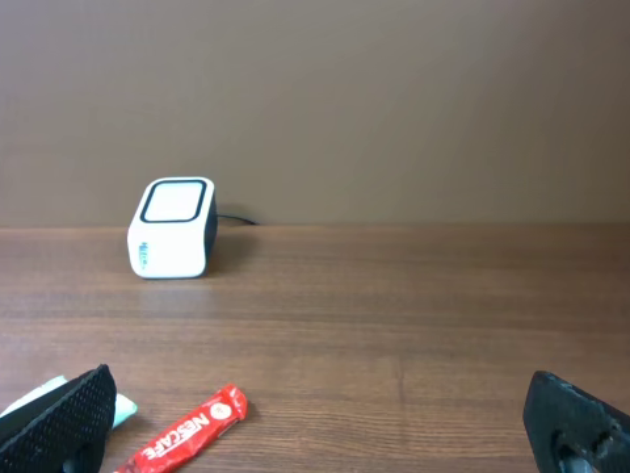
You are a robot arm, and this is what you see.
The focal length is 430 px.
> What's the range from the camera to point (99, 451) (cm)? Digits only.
8.9
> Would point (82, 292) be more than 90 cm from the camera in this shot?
No.
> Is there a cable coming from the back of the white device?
Yes, a dark cable.
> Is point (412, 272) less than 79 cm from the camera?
Yes.
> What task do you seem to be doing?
I seem to be getting ready to pick up an item from the table, perhaps to scan it.
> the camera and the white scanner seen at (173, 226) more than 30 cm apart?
Yes.
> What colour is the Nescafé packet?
Mostly red.
